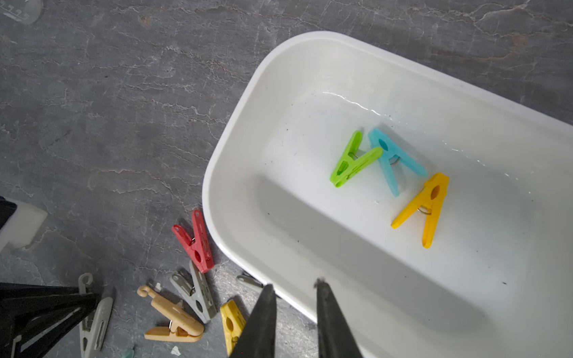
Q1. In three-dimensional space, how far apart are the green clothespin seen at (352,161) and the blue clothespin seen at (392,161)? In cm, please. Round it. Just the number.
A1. 4

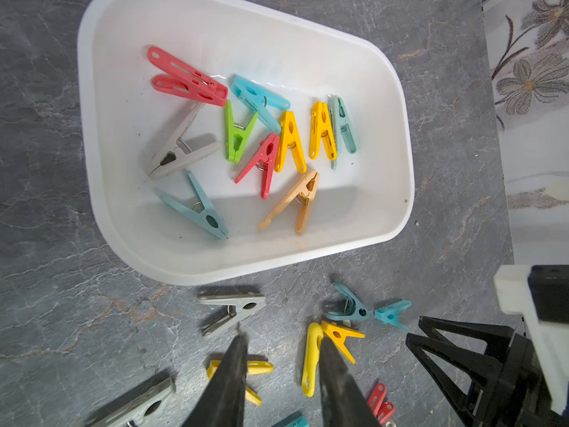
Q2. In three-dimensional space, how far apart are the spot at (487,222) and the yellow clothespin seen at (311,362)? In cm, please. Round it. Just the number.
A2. 49

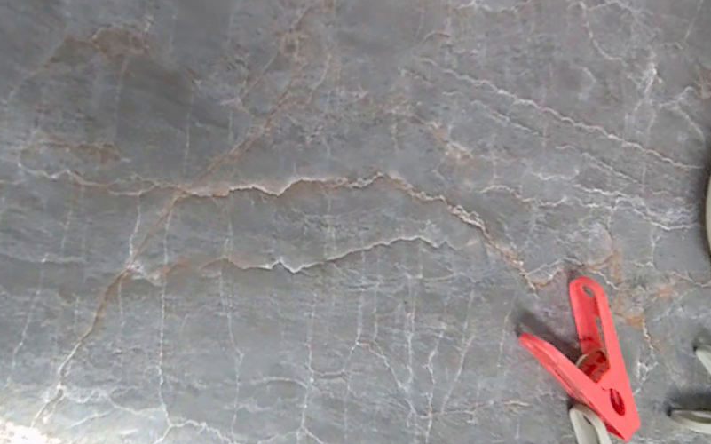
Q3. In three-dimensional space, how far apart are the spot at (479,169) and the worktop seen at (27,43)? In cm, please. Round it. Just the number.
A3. 14

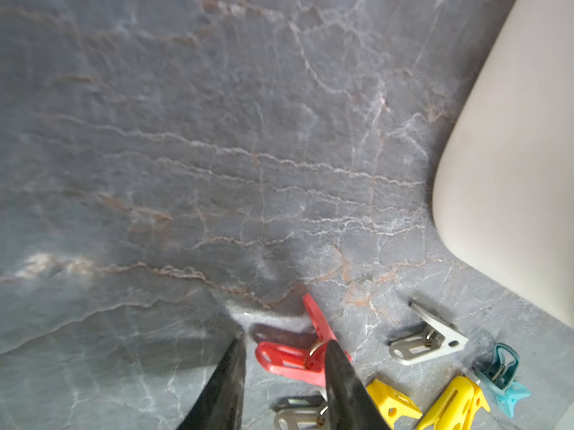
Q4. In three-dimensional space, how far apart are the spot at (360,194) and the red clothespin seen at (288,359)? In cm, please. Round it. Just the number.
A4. 7

